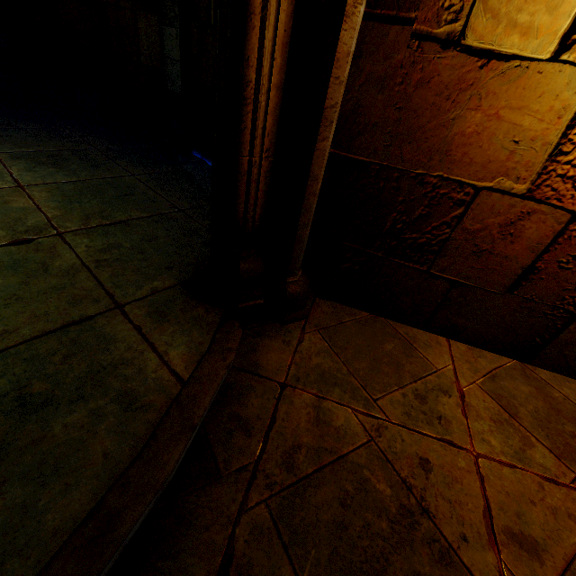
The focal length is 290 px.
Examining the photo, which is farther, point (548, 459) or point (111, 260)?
point (111, 260)

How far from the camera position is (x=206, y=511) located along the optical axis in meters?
1.21

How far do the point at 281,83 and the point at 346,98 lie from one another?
17.3 inches

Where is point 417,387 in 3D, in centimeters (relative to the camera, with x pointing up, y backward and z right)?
(-66, -192, 86)

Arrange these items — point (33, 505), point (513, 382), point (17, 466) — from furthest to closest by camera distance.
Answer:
point (513, 382), point (17, 466), point (33, 505)

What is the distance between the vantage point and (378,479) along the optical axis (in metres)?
1.43

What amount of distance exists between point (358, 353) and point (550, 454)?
1.22 m

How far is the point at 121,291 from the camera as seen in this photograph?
2039 mm

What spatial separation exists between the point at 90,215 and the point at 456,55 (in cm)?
306

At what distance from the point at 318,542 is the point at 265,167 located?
6.13ft

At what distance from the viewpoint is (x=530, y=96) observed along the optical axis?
1440 mm

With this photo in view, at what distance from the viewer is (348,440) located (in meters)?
1.56

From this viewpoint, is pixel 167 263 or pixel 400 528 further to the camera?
pixel 167 263

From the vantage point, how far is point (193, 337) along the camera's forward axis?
1835 mm

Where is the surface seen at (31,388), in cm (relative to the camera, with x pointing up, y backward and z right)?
(-49, -141, -126)

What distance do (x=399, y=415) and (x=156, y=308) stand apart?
1708mm

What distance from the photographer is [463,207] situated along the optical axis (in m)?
1.80

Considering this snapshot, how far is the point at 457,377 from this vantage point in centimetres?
205

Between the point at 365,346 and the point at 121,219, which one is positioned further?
the point at 121,219

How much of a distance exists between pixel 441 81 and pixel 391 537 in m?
2.21

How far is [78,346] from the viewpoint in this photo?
164 cm

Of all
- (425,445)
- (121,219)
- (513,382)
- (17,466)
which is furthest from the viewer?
(121,219)

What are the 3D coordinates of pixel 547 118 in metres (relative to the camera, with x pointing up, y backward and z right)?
(0.86, -1.47, 1.32)
